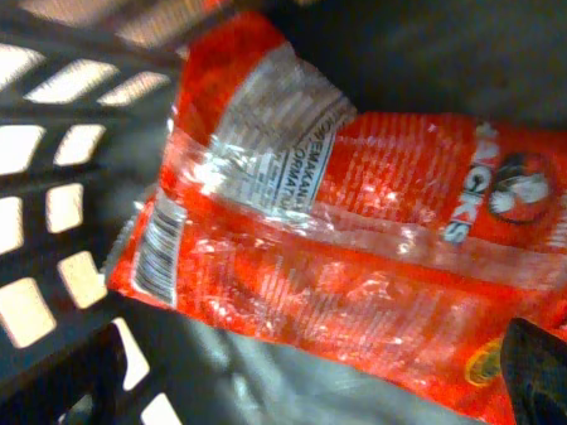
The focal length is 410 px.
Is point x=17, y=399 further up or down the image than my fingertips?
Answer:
Down.
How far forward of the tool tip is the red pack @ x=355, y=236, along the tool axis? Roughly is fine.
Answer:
2 centimetres.
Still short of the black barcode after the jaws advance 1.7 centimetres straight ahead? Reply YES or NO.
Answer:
YES.
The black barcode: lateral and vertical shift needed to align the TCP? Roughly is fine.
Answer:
5 centimetres to the left, then 0 centimetres up.
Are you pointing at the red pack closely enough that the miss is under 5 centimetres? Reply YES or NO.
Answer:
YES.
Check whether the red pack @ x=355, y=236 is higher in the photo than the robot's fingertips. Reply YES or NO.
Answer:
YES.
